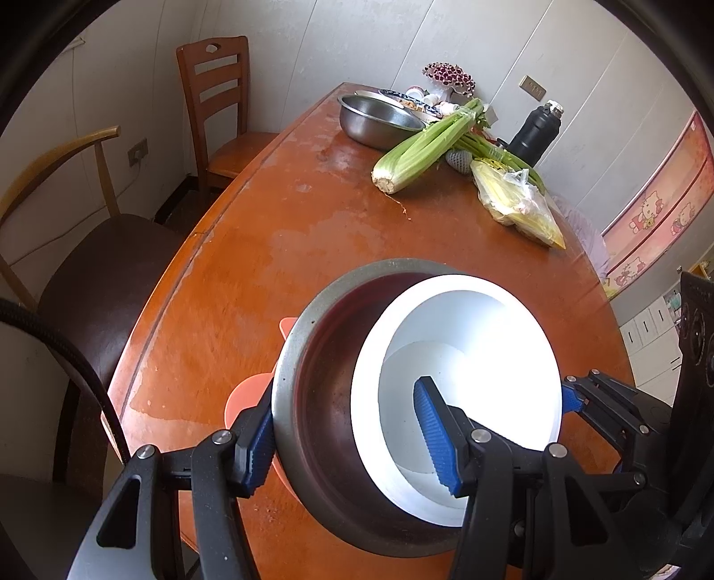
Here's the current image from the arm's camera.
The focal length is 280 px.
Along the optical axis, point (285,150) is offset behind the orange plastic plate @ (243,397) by 20.6 centimetres.
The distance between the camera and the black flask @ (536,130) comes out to 51.2 centimetres.
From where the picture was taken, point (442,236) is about 32.6 centimetres away.
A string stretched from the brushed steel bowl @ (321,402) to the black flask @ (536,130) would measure 85.7 centimetres.
